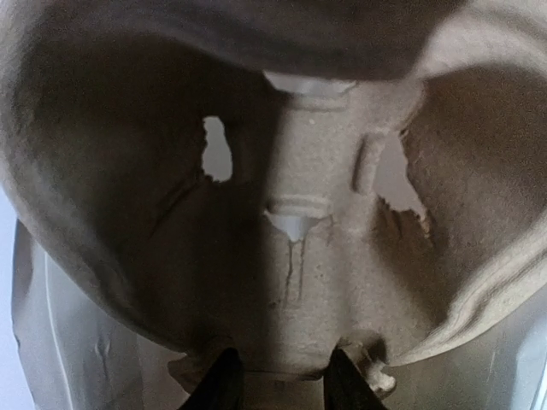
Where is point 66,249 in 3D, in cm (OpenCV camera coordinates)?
(-5.3, 0.9, 5.7)

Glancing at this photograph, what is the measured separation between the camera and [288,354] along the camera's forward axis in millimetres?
62

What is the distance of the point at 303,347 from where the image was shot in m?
0.063

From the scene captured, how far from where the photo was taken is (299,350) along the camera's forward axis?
0.062m

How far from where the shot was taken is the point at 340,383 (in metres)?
0.070

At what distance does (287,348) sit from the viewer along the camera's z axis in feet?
0.205

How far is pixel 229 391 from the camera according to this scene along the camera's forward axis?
0.239 ft

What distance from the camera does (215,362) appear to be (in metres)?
0.080

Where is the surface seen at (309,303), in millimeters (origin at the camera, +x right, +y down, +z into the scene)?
(7, 22, 69)

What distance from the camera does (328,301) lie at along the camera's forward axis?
6.9cm
